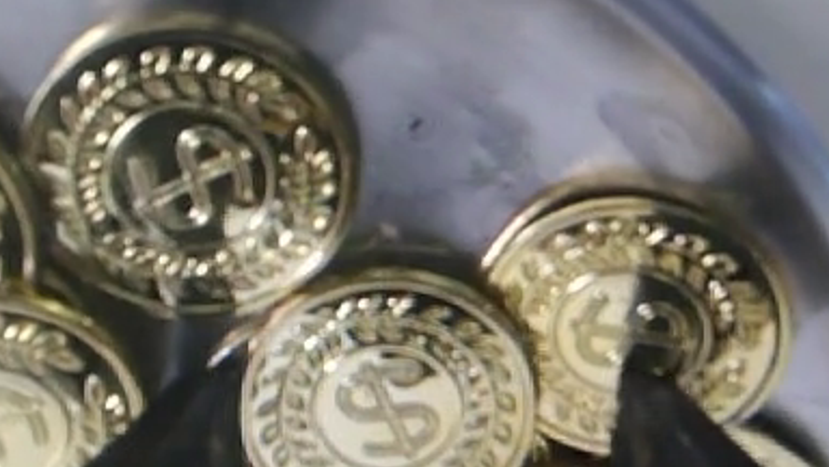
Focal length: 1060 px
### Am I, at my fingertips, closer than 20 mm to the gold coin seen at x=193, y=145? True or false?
False

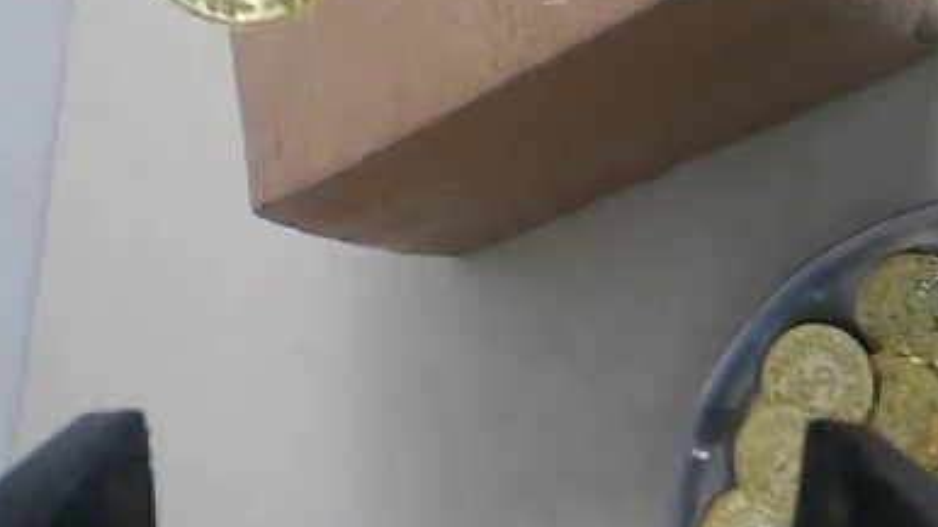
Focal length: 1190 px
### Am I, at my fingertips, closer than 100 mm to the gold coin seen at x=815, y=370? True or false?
False

